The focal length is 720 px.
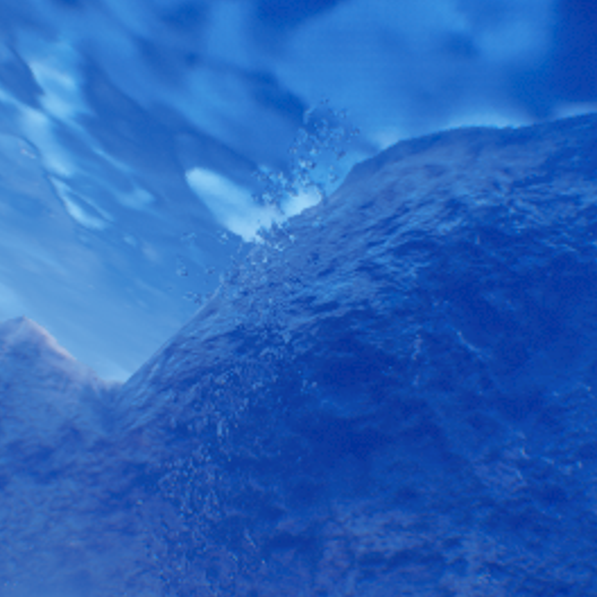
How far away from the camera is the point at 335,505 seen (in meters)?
8.42

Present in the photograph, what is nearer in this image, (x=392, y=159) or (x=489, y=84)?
(x=489, y=84)

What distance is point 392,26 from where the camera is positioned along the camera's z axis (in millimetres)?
9570

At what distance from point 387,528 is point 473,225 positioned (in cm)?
381

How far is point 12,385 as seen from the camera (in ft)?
30.7

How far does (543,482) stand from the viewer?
8549 mm

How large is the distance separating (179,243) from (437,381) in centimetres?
848

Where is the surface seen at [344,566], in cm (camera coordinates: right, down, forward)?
(47, 291, 800)

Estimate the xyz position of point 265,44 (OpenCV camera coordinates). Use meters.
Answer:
(-0.51, -3.67, 10.32)

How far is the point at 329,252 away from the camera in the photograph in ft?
31.7

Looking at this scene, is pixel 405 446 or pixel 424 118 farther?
pixel 424 118

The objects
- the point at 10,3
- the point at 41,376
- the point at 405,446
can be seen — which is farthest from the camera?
the point at 10,3

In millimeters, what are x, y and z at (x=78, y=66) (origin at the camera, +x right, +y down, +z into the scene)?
(-3662, -3829, 11624)

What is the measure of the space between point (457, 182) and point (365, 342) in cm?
257

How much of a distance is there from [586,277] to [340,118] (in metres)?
4.40

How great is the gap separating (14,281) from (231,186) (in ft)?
30.7

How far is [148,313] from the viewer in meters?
19.5

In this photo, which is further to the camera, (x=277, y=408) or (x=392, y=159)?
(x=392, y=159)

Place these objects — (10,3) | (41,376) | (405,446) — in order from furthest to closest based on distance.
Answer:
(10,3)
(41,376)
(405,446)

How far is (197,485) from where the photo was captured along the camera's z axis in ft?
27.9

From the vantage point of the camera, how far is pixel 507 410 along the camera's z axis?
29.4 feet

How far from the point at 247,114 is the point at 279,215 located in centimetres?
273

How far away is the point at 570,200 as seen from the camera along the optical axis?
30.7 feet
